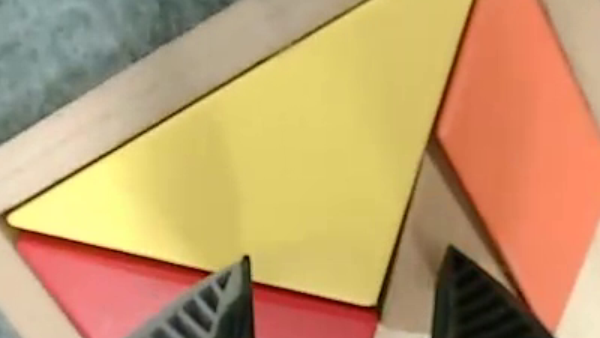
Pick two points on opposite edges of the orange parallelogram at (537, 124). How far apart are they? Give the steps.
True size ~ 2.5 cm
Edge pixels: (452, 164), (585, 102)
Size in the image = sqrt((585 - 452)**2 + (164 - 102)**2) = 147 px
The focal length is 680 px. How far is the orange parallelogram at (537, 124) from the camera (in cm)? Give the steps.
Depth = focal length * true size / size in the image = 680 * 2.5 / 147 = 11.6 cm
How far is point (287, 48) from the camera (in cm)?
10.9
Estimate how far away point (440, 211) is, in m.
0.119
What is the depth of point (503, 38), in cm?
10.9
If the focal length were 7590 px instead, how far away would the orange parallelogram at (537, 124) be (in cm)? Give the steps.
Depth = focal length * true size / size in the image = 7590 * 2.5 / 147 = 129.1 cm
